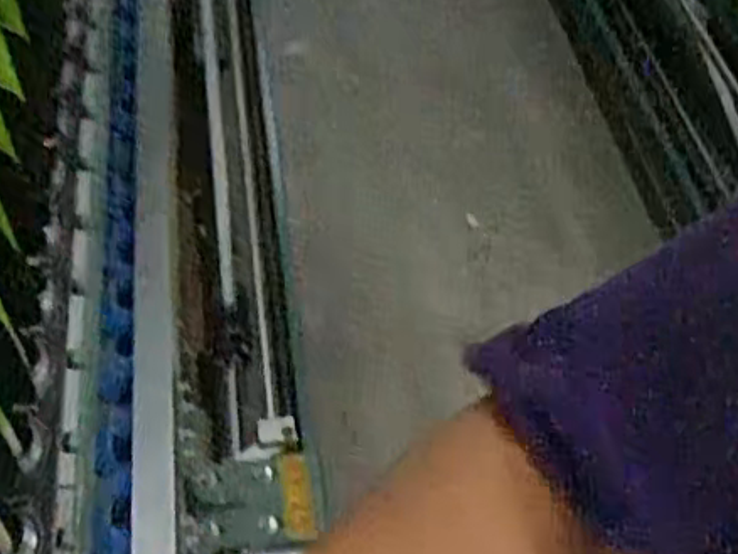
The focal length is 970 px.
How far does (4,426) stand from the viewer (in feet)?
2.095

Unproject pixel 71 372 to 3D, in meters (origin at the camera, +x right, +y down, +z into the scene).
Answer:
(-0.219, 0.071, 0.706)

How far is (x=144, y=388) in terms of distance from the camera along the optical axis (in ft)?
3.513

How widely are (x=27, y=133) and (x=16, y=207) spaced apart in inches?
3.65

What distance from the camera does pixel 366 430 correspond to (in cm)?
159.8

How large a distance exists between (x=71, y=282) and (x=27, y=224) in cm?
5.7

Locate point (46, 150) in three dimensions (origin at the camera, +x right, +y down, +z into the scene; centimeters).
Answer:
(-28.0, -11.0, 83.6)

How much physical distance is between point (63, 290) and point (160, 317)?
1.562ft

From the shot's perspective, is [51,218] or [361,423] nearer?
[51,218]

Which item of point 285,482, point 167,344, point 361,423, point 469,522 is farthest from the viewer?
point 361,423

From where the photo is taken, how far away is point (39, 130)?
0.845 meters

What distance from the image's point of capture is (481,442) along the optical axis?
29.9 cm

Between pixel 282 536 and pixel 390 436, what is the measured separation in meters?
0.537

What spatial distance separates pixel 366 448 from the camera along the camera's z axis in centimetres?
160.5

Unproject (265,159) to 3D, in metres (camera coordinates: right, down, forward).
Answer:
(-0.210, -0.238, 1.961)

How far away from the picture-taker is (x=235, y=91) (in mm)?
1784

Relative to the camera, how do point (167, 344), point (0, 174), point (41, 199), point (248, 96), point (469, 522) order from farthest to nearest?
point (248, 96)
point (167, 344)
point (41, 199)
point (0, 174)
point (469, 522)

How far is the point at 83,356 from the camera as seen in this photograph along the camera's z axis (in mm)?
734

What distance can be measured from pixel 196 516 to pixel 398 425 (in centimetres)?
55.9

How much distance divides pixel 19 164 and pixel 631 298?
0.587 metres

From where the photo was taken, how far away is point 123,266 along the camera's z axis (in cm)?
119.8

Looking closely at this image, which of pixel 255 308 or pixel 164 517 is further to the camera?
pixel 255 308

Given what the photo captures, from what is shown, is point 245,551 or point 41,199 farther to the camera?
point 245,551
